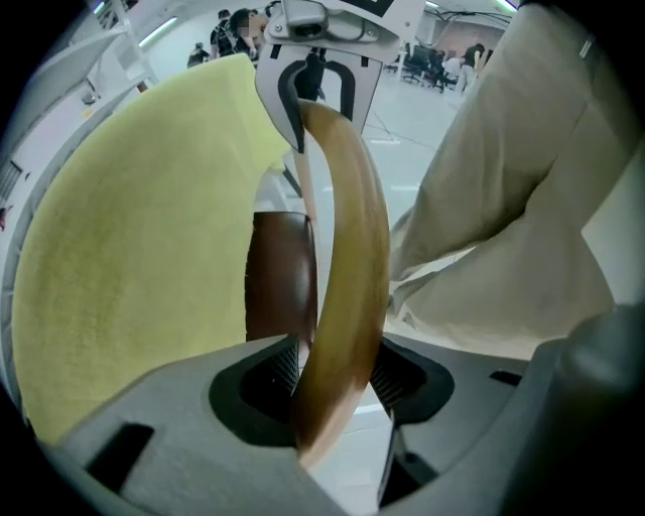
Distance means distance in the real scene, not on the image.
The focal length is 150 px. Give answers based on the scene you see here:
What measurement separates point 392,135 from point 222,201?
5.706ft

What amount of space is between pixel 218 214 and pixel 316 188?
0.914m

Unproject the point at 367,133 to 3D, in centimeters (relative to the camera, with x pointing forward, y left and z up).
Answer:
(122.2, -38.0, 122.2)

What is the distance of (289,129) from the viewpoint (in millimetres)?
124

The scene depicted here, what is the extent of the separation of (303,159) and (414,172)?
1.291 meters

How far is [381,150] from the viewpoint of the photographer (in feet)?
3.721

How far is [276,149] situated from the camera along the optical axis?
35.4 cm

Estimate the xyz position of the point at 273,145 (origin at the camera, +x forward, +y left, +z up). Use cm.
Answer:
(33.1, 14.2, 29.4)

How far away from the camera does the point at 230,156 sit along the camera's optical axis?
0.174 metres

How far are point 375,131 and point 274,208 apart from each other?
1.405 meters

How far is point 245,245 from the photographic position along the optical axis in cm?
22.2

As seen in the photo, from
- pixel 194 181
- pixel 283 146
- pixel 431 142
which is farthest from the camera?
pixel 431 142

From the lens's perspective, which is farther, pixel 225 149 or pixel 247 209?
pixel 247 209

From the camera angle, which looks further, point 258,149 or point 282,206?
point 282,206

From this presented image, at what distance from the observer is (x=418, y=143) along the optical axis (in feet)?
3.867

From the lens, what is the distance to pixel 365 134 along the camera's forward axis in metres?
1.215

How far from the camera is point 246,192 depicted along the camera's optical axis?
0.223 m

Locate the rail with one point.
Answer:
[343,282]
